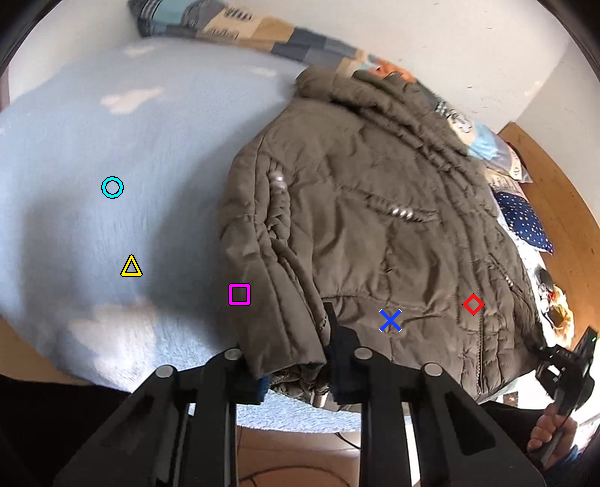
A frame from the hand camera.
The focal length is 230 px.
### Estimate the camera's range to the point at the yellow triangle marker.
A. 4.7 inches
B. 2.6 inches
A.

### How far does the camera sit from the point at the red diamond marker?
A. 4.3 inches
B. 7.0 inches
B.

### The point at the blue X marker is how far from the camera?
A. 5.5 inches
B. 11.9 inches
A.

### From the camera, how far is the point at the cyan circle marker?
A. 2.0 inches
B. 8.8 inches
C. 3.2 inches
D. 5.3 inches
D.

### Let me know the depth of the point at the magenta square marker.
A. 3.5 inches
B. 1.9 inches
A.

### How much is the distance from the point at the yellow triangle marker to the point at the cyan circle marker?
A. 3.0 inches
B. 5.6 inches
A.

